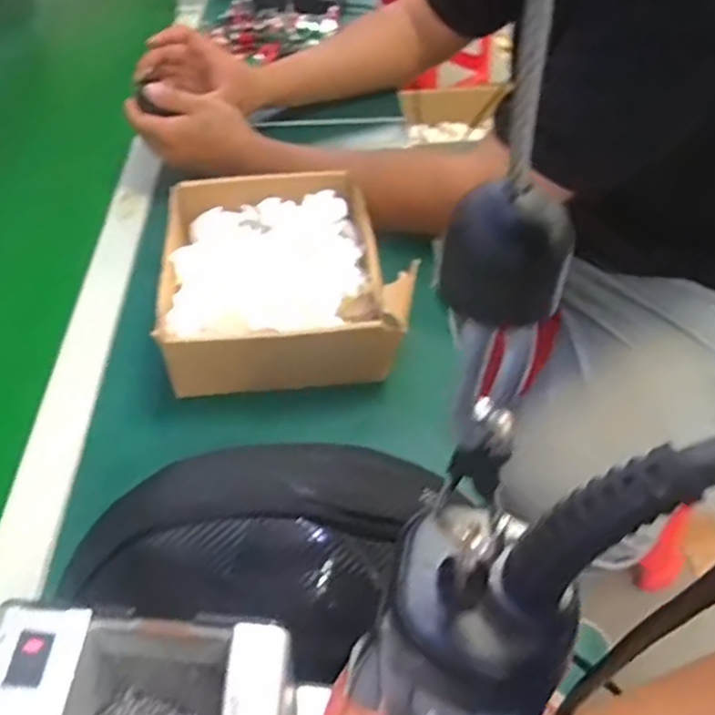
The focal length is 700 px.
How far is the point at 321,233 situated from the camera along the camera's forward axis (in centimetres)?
64.4

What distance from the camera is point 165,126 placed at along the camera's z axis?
694mm

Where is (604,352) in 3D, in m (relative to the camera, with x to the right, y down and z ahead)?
(0.257, -0.008, 0.769)

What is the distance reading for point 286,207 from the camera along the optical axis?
25.55 inches

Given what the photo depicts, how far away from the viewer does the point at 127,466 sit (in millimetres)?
497

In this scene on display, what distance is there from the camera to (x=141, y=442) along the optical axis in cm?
51.3

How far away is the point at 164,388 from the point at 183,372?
0.04 metres

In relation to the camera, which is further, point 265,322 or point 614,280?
point 614,280

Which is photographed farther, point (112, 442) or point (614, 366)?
point (614, 366)

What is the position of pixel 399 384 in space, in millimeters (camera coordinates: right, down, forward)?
(32, 21, 581)

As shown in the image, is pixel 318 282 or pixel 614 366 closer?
pixel 318 282

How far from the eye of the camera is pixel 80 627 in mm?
289

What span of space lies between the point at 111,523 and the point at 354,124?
581 millimetres

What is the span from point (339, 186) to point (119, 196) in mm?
255

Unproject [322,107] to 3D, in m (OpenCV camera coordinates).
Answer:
(-0.045, -0.323, 0.871)

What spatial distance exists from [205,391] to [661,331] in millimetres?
487

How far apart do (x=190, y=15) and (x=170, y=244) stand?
2.160ft

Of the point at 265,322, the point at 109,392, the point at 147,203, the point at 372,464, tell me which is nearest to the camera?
the point at 372,464

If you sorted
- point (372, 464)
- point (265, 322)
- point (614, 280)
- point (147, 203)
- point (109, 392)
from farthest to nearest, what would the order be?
point (614, 280) > point (147, 203) > point (265, 322) > point (109, 392) > point (372, 464)

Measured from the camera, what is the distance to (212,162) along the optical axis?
28.33 inches

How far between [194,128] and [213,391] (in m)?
0.31

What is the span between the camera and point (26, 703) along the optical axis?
0.27 meters

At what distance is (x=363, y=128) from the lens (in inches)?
33.49
